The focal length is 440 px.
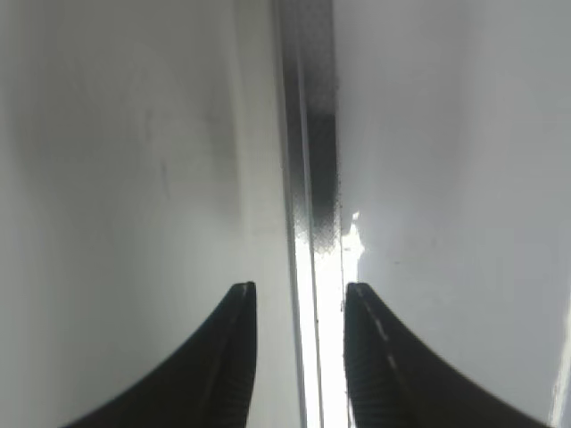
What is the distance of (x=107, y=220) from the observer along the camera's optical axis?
0.513ft

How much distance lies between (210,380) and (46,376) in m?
0.13

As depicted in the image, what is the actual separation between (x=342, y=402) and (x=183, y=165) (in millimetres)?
115

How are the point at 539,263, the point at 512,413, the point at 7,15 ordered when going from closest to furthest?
the point at 512,413 → the point at 7,15 → the point at 539,263

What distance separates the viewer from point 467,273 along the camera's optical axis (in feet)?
0.55

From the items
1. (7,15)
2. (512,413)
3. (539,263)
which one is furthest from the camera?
(539,263)

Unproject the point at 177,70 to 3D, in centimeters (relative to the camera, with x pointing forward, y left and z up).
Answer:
(14.4, 3.5, 4.2)

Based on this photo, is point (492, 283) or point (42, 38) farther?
point (492, 283)

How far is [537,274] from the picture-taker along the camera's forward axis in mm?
168

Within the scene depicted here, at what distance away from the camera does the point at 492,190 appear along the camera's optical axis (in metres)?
0.16

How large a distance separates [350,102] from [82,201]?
3.89 inches

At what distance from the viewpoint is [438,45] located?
0.474 feet

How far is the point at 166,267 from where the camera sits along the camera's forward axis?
0.16m

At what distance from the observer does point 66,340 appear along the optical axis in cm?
16.8

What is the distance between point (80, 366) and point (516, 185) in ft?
0.58

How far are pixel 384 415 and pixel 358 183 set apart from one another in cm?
9.2

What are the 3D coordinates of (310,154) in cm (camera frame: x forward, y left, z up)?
(15.2, -0.9, 1.6)

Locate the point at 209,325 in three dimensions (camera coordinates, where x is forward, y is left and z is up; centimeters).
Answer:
(9.3, 1.6, -2.6)

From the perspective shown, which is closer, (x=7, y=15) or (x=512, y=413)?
(x=512, y=413)

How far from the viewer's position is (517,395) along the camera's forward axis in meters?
0.18

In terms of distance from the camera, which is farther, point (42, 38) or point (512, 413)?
point (42, 38)

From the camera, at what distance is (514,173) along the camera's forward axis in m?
0.16

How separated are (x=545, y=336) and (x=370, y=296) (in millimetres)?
113
